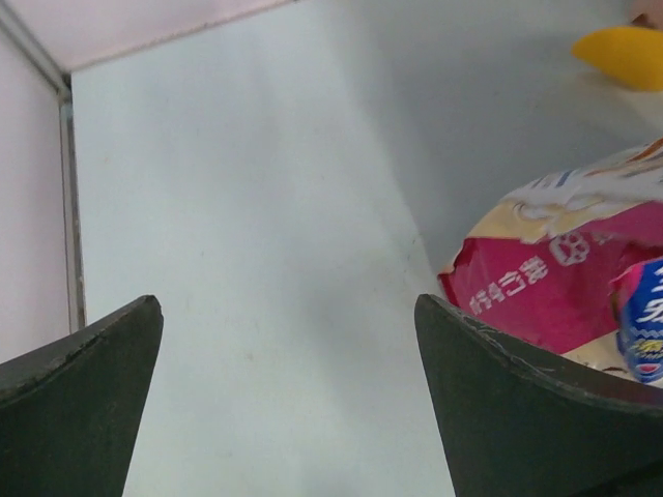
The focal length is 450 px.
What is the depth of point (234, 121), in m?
0.565
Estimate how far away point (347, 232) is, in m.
0.485
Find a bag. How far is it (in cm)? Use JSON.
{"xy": [574, 290], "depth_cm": 26.4}
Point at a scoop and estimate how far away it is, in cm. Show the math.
Position in the image: (651, 57)
Endpoints: (646, 90), (651, 28)
Apparent span = √((651 - 646)² + (90 - 28)²) = 62 px
Real span ≈ 6.1 cm
Depth = focal length · real span / apparent span = 450 · 6.1 / 62 = 44.3 cm
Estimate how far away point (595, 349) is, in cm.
28.0
